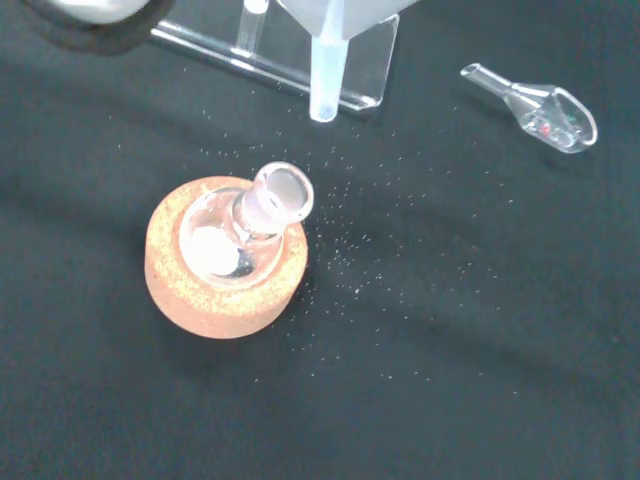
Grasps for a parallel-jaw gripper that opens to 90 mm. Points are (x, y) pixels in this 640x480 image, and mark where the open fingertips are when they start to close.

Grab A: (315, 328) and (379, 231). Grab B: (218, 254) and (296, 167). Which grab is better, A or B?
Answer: B

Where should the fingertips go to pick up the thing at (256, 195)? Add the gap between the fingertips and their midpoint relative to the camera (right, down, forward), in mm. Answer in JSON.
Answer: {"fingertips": [[206, 151], [336, 266]], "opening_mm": 80, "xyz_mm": [-24, -15, 277]}

